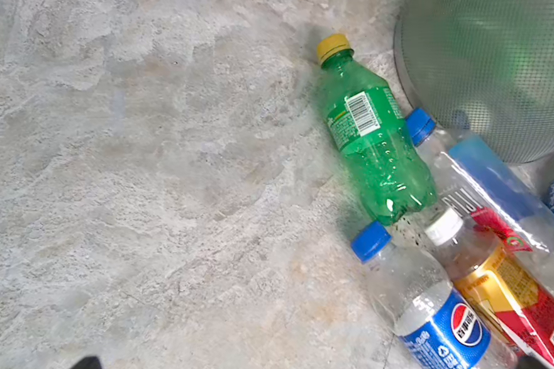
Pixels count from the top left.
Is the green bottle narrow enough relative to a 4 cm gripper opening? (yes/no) no
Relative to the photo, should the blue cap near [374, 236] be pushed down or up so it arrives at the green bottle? up
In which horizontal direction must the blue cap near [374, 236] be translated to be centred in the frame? left
